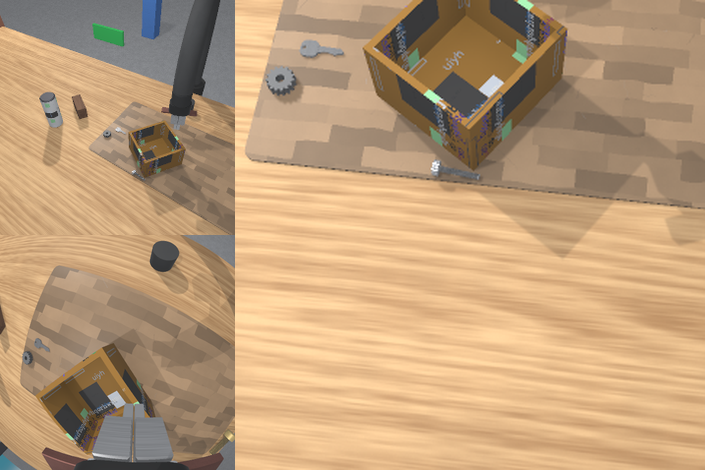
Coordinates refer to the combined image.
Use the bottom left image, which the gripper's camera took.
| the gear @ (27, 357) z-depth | 233 mm. |
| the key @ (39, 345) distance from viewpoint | 232 mm. |
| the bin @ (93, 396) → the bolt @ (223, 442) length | 346 mm. |
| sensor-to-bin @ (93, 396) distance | 230 mm. |
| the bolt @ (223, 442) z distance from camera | 192 mm. |
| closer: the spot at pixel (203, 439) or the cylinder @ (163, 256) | The cylinder @ (163, 256). |
